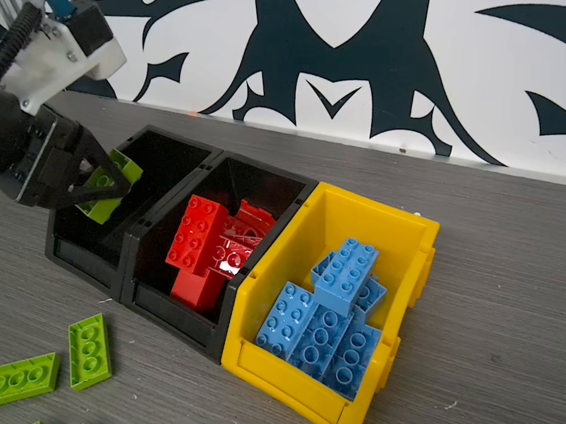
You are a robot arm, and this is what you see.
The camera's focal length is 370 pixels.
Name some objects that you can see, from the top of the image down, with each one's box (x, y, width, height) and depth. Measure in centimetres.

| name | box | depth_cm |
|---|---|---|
| black plastic bin | [46, 125, 176, 175] | 44.2 |
| black plastic bin | [119, 152, 198, 211] | 43.2 |
| red toy brick | [166, 196, 62, 79] | 33.2 |
| red toy brick | [234, 199, 41, 38] | 43.0 |
| red toy brick | [210, 236, 51, 43] | 35.5 |
| blue toy brick | [313, 238, 66, 77] | 30.1 |
| red toy brick | [171, 270, 56, 43] | 34.8 |
| blue toy brick | [356, 275, 32, 47] | 32.8 |
| blue toy brick | [255, 282, 63, 78] | 31.7 |
| blue toy brick | [288, 305, 64, 76] | 30.8 |
| blue toy brick | [322, 309, 59, 92] | 30.4 |

